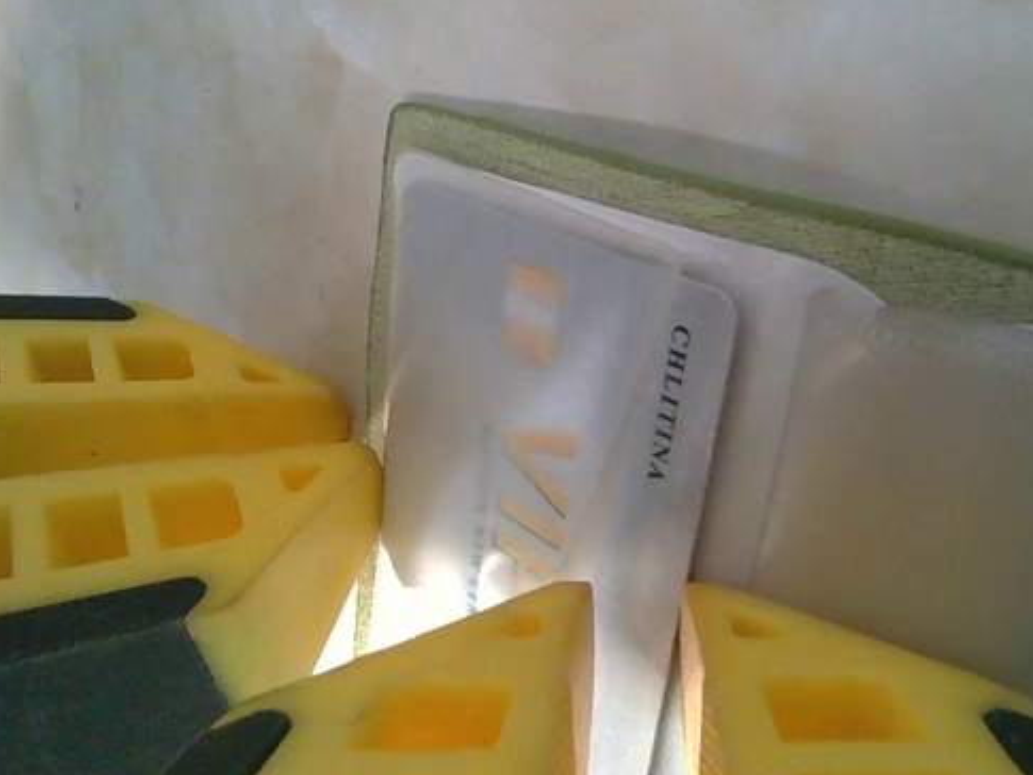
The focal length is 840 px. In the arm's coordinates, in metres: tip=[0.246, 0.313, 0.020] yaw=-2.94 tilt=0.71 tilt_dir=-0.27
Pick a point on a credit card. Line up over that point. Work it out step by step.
Credit card: at (533, 407)
Going straight down, the gripper lands at: (662, 612)
Offset right in the image ≈ -0.020 m
Offset up in the image ≈ 0.021 m
Image right, in the arm's axes = (cos(yaw), sin(yaw)) = (cos(-2.94), sin(-2.94)) = (-0.980, -0.200)
Image up, in the arm's axes = (-sin(yaw), cos(yaw)) = (0.200, -0.980)
Move = offset right × image right + offset up × image up = -0.020 × (-0.980, -0.200) + 0.021 × (0.200, -0.980) = (0.024, -0.017) m
Goal = tip + move = (0.246, 0.313) + (0.024, -0.017) = (0.270, 0.296) m
Length of the move = √(0.024² + (-0.017)²) = 0.029 m
Already lined up (within 0.02 m)? 0.029 ≥ 0.02, so no
